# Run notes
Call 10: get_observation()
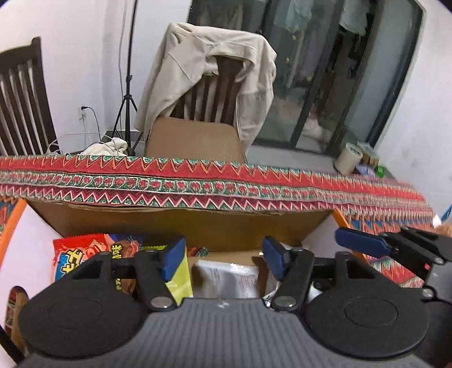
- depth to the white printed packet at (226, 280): 180 millimeters
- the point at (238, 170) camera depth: 335 millimeters
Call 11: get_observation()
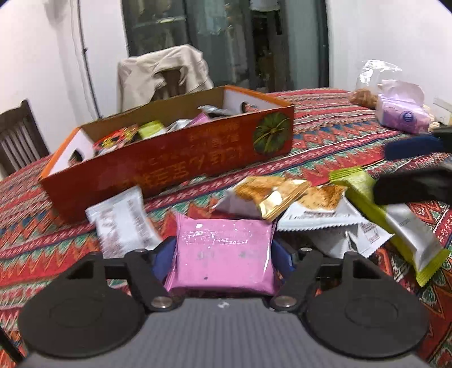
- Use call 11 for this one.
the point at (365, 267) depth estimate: 74 millimeters
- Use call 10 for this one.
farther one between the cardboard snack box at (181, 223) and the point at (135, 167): the point at (135, 167)
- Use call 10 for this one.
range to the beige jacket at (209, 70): 793 millimeters
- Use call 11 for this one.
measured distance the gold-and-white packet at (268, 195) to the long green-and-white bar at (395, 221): 119 millimeters
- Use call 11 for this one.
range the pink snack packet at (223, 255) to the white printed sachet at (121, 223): 109 millimeters
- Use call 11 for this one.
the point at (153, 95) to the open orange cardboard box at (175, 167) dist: 1005 millimeters
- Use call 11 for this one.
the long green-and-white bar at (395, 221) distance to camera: 137 millimeters
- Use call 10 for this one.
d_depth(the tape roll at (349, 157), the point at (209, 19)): 329 millimeters
